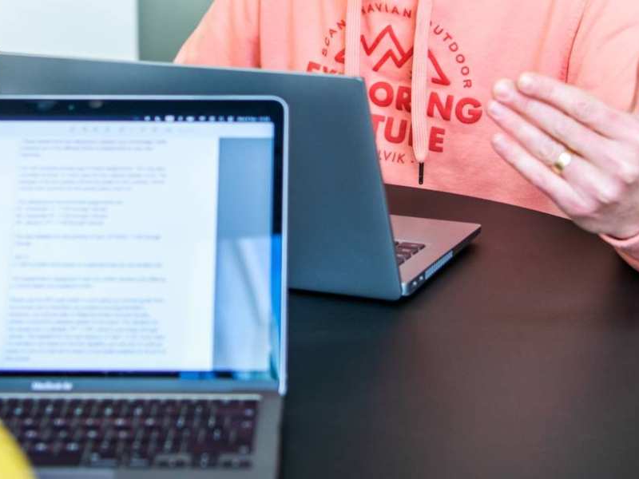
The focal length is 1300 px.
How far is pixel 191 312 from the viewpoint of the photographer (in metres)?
0.83

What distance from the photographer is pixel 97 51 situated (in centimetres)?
283

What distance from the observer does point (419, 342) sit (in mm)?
974

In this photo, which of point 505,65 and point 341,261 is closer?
point 341,261

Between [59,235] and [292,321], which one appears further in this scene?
[292,321]

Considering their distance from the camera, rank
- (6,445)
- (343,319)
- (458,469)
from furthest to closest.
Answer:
(343,319), (458,469), (6,445)

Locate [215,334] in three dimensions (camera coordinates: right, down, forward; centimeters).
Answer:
(-7, 6, 82)

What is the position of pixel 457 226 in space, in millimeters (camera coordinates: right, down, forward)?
(132, -13, 1255)

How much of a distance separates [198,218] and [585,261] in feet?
1.61

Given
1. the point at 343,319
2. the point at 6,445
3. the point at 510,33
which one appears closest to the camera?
the point at 6,445

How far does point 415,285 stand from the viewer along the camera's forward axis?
1086 mm

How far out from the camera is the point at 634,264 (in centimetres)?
115

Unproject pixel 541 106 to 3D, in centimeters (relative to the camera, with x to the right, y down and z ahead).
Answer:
(17, -10, 98)

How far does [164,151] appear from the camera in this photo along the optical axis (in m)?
0.85

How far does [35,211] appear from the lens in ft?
2.74

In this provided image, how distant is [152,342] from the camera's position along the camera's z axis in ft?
2.69

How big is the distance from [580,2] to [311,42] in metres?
0.36

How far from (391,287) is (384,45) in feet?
1.94

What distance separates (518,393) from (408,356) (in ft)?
0.32

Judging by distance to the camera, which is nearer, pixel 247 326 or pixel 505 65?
pixel 247 326

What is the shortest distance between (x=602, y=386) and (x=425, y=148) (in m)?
0.68

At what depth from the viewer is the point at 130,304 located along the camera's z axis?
2.70ft

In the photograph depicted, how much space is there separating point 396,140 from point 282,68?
0.23 meters
